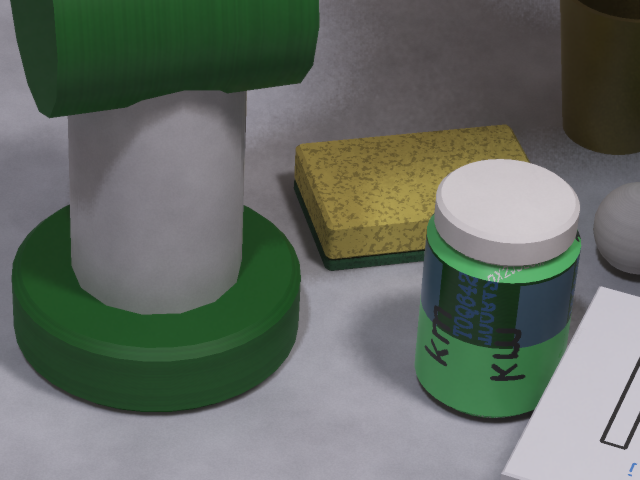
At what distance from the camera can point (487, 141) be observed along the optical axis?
3.502ft

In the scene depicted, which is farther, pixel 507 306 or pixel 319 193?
pixel 319 193

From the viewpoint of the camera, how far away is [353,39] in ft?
3.901

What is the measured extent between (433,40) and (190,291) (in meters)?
0.314

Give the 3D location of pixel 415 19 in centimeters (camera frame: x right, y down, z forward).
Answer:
(5.2, -12.0, 120.9)

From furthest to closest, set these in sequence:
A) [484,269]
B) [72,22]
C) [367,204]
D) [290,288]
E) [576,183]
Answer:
[576,183] → [367,204] → [290,288] → [484,269] → [72,22]

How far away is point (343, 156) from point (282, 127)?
0.074m

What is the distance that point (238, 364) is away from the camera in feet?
3.053

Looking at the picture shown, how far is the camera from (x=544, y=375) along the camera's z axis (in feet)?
3.053

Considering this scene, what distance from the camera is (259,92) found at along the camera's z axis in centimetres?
114.2

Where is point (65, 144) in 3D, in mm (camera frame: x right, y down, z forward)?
(-126, -47, 1095)

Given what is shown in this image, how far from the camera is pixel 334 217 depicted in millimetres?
1011

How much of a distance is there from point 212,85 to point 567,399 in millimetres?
186

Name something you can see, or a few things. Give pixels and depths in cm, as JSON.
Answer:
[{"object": "sponge", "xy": [385, 189], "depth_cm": 103.1}]

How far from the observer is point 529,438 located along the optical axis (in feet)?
2.655

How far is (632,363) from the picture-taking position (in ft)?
2.780

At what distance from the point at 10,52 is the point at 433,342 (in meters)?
0.345

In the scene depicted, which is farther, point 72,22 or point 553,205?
point 553,205
